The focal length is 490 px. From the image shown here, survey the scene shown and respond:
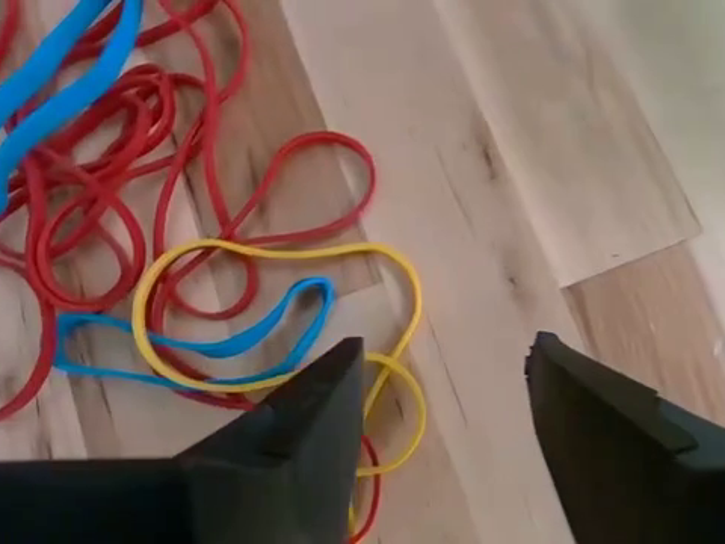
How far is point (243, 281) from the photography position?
13.7cm

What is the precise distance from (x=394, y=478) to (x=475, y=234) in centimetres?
6.7

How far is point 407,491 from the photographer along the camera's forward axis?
0.123 meters

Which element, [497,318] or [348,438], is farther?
[497,318]

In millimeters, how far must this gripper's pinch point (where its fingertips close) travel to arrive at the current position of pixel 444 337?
22

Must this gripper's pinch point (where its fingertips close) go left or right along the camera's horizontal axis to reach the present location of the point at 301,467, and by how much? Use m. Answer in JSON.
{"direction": "left", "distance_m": 0.028}

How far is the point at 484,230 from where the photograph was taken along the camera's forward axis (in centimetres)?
13.4

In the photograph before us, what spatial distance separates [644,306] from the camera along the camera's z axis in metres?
0.126

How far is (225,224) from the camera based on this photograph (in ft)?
0.460

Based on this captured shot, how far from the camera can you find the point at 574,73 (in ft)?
0.459

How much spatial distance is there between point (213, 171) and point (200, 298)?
36mm

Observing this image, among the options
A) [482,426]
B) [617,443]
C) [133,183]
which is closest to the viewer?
[617,443]

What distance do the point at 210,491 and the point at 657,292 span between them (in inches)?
4.99

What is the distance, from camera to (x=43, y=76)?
0.147m

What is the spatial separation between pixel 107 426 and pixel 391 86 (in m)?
0.122

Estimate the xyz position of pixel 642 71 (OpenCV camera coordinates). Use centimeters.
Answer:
(8.3, -6.0, 13.8)

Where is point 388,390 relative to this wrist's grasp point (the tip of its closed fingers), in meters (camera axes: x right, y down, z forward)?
(-0.013, 0.012, 0.020)

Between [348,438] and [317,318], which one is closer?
[348,438]

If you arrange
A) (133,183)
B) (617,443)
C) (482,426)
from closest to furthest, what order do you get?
(617,443) → (482,426) → (133,183)

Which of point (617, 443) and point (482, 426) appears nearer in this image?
point (617, 443)

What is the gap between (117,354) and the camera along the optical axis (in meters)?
0.137

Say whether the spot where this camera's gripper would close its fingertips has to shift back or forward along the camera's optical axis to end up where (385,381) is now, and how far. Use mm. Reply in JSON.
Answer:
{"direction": "forward", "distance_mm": 21}

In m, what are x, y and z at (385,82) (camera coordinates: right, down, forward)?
(0.007, -0.056, 0.145)

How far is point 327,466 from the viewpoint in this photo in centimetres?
7.3

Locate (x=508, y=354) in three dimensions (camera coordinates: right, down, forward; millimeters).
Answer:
(39, 22, 127)

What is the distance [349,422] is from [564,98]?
112 mm

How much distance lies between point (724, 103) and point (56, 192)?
0.194m
